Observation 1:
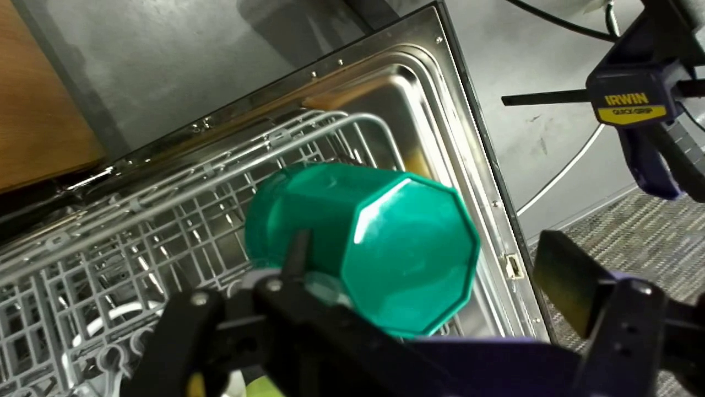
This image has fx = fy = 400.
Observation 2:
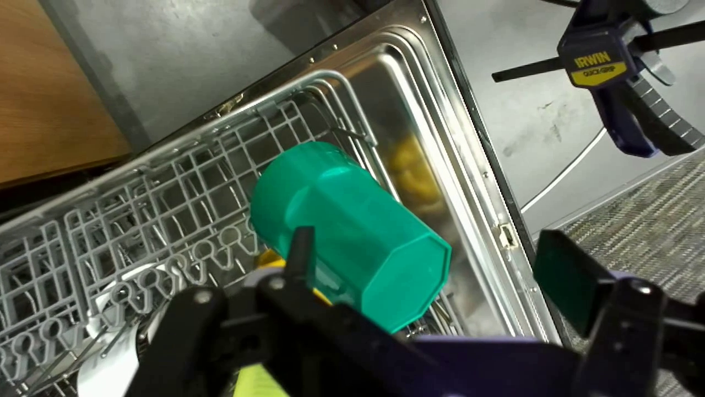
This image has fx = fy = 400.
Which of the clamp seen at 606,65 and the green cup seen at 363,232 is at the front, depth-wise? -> the green cup
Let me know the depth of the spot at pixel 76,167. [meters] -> 0.602 meters
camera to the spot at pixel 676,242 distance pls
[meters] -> 1.256 meters
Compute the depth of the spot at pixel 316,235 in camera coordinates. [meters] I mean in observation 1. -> 0.159 meters
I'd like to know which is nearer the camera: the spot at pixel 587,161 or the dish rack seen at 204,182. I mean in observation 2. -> the dish rack seen at 204,182
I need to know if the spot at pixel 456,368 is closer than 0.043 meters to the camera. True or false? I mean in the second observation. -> false
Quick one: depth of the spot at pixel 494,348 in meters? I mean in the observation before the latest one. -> 0.092 meters
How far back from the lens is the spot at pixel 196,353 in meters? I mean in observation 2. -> 0.086 meters
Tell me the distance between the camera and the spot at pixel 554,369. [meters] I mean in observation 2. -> 0.086 meters
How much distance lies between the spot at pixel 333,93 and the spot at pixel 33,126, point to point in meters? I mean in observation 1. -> 0.446 meters
